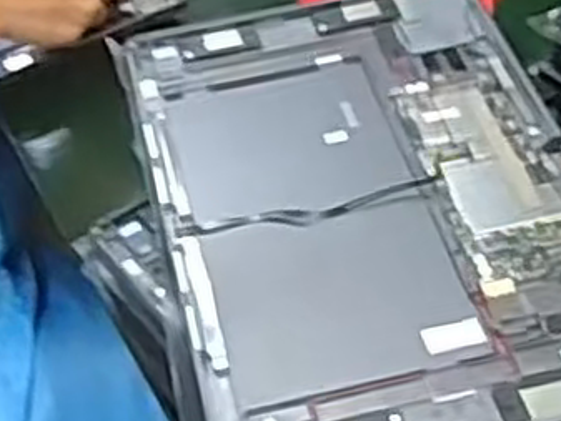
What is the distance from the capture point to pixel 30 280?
0.854m

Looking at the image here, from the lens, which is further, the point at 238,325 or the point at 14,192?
the point at 14,192

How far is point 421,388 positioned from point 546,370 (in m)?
0.044

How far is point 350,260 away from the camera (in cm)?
43.6

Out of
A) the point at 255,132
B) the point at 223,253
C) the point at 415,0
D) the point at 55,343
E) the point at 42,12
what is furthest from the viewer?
the point at 55,343

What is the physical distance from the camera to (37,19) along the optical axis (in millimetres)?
715

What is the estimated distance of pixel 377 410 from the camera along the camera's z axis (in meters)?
0.385

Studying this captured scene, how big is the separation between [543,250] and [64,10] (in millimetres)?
400

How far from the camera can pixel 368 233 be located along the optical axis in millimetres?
444

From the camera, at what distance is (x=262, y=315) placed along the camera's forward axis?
419 mm

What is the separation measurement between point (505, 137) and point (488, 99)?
0.083 feet

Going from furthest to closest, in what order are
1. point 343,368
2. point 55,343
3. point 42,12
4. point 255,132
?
1. point 55,343
2. point 42,12
3. point 255,132
4. point 343,368

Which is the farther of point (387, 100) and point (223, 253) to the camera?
point (387, 100)

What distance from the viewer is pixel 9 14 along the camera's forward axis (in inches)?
27.60

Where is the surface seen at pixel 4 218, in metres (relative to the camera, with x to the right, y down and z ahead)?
(-0.209, 0.006, 0.857)

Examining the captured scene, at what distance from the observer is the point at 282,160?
48.0cm

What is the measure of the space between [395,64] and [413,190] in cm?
8.2

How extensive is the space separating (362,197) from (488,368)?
96 millimetres

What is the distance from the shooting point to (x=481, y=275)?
42.3 centimetres

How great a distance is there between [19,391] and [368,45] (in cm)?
40.7

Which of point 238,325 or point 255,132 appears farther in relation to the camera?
point 255,132

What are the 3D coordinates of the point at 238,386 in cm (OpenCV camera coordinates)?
(-1.5, 6.2, 39.5)

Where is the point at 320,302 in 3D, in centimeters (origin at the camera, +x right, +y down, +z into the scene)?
(1.5, 3.4, 42.3)
